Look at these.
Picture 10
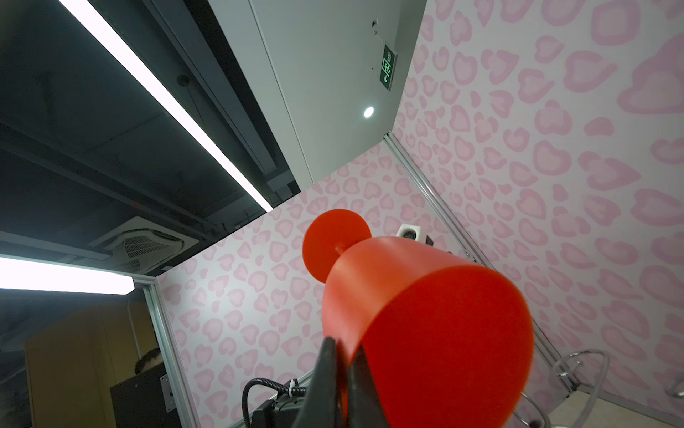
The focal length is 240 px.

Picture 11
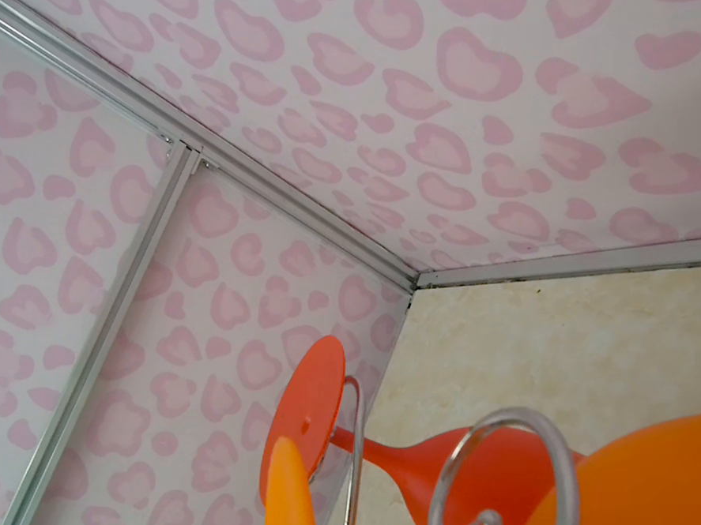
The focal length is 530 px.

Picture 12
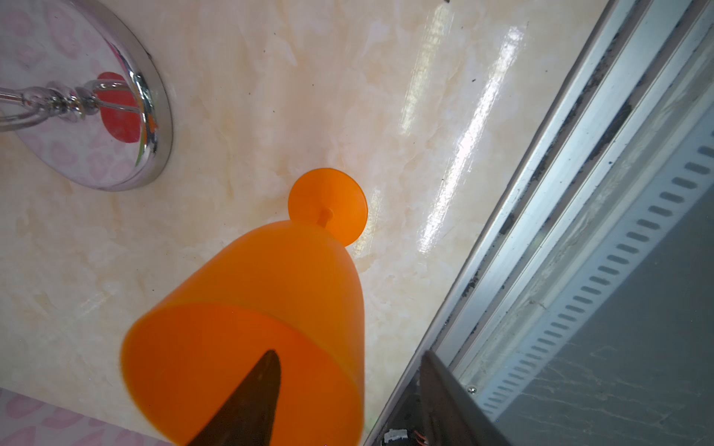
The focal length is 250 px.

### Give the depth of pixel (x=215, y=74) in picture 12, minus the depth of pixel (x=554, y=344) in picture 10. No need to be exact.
-51 cm

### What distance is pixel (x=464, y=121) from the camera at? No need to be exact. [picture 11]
about 52 cm

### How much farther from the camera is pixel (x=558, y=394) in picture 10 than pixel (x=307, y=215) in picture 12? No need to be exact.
47 cm

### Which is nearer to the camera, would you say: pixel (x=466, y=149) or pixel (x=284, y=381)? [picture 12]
pixel (x=284, y=381)

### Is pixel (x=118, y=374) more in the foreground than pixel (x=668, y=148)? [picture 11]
no

